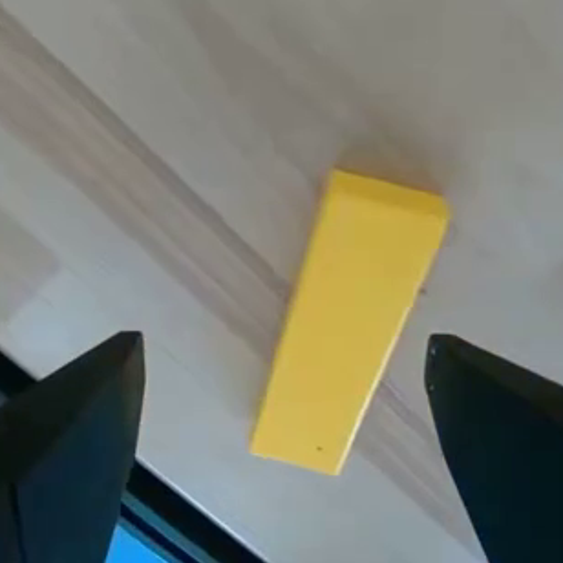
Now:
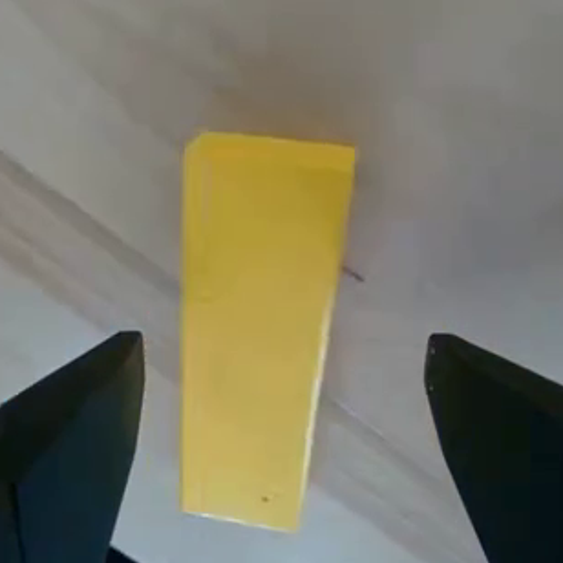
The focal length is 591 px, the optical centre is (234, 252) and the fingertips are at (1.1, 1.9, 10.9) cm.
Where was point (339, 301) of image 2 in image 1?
[412, 312]
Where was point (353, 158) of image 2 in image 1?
[448, 209]
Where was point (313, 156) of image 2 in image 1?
[413, 199]
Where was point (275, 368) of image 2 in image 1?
[348, 357]
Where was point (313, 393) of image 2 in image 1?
[375, 378]
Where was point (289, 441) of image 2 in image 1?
[346, 409]
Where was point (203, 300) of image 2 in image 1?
[308, 301]
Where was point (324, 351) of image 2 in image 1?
[391, 349]
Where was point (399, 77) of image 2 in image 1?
[486, 155]
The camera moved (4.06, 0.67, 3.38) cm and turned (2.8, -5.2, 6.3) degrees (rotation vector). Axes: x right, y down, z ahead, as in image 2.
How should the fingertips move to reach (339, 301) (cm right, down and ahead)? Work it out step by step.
Match in image 1: (412, 312)
Lens distortion: small
With the camera's turn undone = (412, 312) rotated by (-2.8, 5.2, -6.3) degrees = (481, 320)
Disparity in x = 481 - 339 = 142 px
Pixels from centre = 481 - 234 = 247 px
Depth = (focal length * move right - pixels from centre * move ahead) / disparity = (591 * 4.06 - 247 * 3.38) / 142 = (2399.46 - 834.86) / 142 = 1564.6 / 142 = 11.0 cm
Right of the camera = (x - centre x) * depth / focal length = (339 - 234) * 11.0 / 591 = 2.0 cm
Down from the camera = (y - centre y) * depth / focal length = (301 - 252) * 11.0 / 591 = 0.9 cm
From the fingertips = (right, down, depth) - fingertips = (2.0, 0.9, 11.0) - (1.1, 1.9, 10.9) = (0.9, -1.0, 0.1) cm
Would the fingertips close on that exact spot? yes
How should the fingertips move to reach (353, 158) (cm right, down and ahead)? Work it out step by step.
Match in image 1: (448, 209)
Lens distortion: small
With the camera's turn undone = (448, 209) rotated by (-2.8, 5.2, -6.3) degrees = (505, 210)
Disparity in x = 505 - 353 = 152 px
Pixels from centre = 505 - 234 = 271 px
Depth = (focal length * move right - pixels from centre * move ahead) / disparity = (591 * 4.06 - 271 * 3.38) / 152 = (2399.46 - 915.98) / 152 = 1483.48 / 152 = 9.8 cm
Right of the camera = (x - centre x) * depth / focal length = (353 - 234) * 9.8 / 591 = 2.0 cm
Down from the camera = (y - centre y) * depth / focal length = (158 - 252) * 9.8 / 591 = -1.6 cm
From the fingertips = (right, down, depth) - fingertips = (2.0, -1.6, 9.8) - (1.1, 1.9, 10.9) = (0.9, -3.5, -1.1) cm
Would the fingertips close on that exact spot? no
